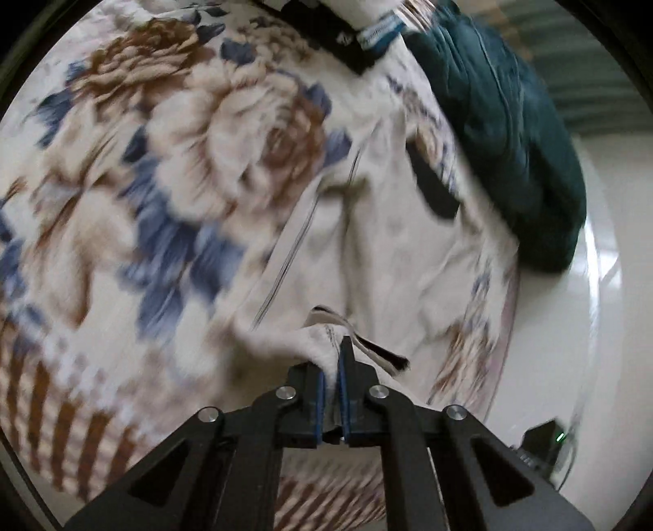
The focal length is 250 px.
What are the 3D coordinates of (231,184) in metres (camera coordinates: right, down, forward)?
(-0.076, -0.070, 0.175)

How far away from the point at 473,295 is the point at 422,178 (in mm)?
251

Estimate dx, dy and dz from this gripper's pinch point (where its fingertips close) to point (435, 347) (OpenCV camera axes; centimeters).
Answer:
(16.2, 7.8, 21.1)

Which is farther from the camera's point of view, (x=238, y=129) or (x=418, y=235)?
(x=418, y=235)

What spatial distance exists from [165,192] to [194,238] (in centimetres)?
4.2

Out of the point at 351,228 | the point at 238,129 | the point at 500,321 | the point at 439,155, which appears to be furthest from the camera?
the point at 500,321

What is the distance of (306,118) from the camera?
0.21m

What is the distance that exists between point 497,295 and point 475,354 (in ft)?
0.58

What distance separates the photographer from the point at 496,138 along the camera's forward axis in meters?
0.35

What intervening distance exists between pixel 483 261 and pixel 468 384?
0.27 metres

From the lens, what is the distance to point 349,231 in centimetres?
24.8

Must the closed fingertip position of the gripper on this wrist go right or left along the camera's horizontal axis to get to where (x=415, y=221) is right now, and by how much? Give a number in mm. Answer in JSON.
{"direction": "right", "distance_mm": 117}

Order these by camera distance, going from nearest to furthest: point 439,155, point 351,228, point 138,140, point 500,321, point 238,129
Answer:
point 138,140 → point 238,129 → point 351,228 → point 439,155 → point 500,321

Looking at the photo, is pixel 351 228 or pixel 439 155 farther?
pixel 439 155

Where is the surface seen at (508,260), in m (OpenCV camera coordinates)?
(0.519, -0.036, 0.579)

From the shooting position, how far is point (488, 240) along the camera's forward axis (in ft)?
1.55

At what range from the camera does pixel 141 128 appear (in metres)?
0.12

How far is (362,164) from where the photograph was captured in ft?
0.86

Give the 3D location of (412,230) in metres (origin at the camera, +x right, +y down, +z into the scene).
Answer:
(0.110, -0.056, 0.309)

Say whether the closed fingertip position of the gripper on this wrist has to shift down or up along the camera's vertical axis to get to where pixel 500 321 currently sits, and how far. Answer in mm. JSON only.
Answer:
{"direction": "down", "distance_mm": 97}

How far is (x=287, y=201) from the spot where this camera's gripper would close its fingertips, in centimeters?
12.8

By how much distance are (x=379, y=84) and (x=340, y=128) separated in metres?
0.14

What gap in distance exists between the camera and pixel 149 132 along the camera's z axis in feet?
0.42

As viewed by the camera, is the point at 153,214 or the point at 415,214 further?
the point at 415,214

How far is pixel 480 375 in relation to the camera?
0.48 metres

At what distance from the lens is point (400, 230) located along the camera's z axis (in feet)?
0.96

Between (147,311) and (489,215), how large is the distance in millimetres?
630
